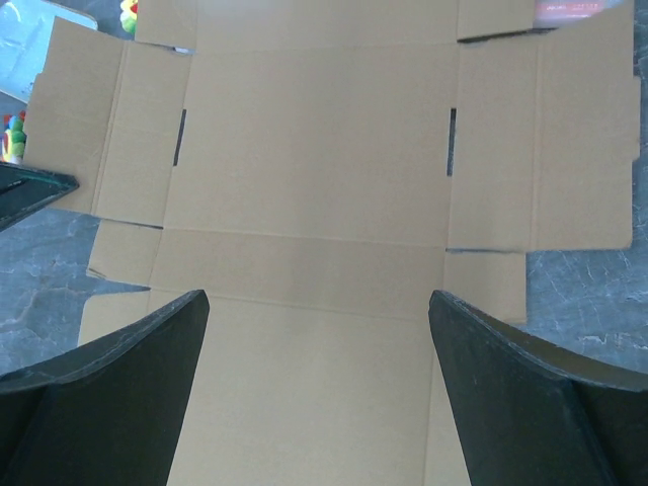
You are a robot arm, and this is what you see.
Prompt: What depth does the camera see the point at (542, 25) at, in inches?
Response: 12.9 in.

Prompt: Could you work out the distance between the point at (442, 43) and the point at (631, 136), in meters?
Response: 0.171 m.

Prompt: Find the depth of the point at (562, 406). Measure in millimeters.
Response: 68 mm.

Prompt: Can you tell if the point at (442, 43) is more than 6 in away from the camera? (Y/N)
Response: Y.

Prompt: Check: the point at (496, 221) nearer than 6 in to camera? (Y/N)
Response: N.

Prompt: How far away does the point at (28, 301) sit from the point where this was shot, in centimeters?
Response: 44.5 cm.

